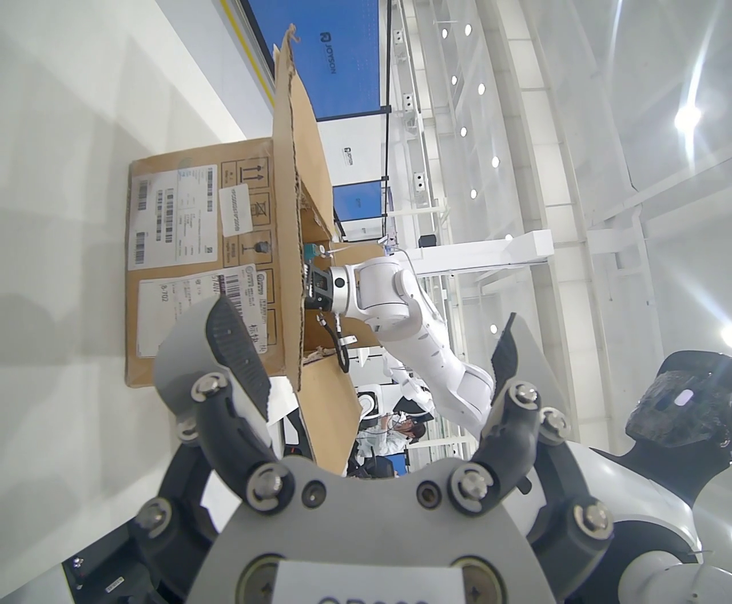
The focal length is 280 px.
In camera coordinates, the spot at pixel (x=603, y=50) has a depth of 3.35 metres.
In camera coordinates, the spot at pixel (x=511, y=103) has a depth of 4.74 metres.
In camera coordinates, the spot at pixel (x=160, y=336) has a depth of 0.25 metres.
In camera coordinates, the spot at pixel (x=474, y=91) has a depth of 5.46 metres.
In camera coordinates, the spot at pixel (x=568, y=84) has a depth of 4.06 metres.
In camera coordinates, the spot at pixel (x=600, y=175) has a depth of 3.97 metres.
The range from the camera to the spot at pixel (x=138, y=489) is 0.25 metres.
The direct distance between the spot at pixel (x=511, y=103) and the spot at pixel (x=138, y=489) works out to 6.46 metres.
